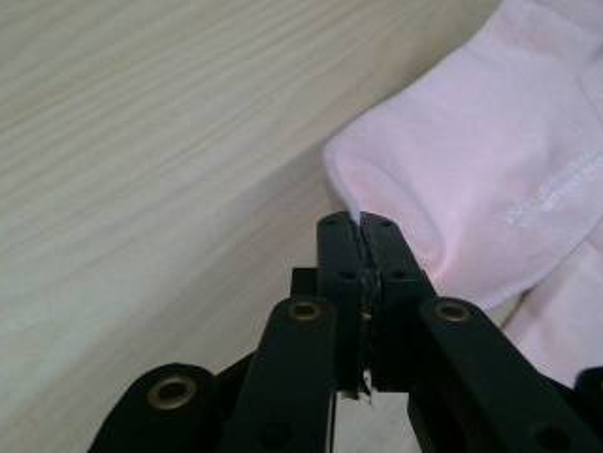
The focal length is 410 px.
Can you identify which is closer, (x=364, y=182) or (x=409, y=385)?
(x=409, y=385)

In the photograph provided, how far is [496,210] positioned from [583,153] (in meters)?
0.037

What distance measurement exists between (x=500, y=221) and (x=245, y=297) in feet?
0.318

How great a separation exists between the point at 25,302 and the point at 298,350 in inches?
5.11

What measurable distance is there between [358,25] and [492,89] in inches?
4.39

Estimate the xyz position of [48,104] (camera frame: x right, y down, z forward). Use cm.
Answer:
(-10.9, -5.2, 17.9)

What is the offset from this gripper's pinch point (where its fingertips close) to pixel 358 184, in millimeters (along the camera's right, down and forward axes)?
(3, -20, 10)

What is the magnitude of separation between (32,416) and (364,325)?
0.399 ft

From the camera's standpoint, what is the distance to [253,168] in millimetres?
185

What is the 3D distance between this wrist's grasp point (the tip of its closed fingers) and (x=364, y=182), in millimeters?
24

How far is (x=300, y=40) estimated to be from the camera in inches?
8.64

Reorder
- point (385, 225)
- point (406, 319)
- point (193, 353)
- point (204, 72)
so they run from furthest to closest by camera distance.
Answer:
point (204, 72)
point (193, 353)
point (385, 225)
point (406, 319)

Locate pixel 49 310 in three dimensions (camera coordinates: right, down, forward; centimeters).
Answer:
(-9.0, 3.0, 14.9)

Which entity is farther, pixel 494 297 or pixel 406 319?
pixel 494 297

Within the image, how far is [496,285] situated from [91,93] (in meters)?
0.183

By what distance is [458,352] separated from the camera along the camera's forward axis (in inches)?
2.42

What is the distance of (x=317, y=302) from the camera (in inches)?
2.93

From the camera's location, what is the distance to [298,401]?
0.054m

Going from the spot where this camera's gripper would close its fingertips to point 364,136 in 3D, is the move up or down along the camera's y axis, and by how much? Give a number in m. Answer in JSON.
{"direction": "up", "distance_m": 0.036}

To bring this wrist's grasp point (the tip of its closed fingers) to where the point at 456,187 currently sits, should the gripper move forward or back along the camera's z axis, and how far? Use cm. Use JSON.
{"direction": "forward", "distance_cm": 2.1}

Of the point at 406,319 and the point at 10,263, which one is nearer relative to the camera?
the point at 406,319

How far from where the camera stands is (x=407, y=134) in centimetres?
13.6

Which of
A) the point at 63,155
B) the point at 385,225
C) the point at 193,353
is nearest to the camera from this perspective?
the point at 385,225

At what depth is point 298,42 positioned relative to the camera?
0.218 m

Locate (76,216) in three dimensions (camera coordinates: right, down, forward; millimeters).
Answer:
(-88, -4, 163)

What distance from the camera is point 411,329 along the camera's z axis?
7.8 cm

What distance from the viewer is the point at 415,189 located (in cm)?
13.0
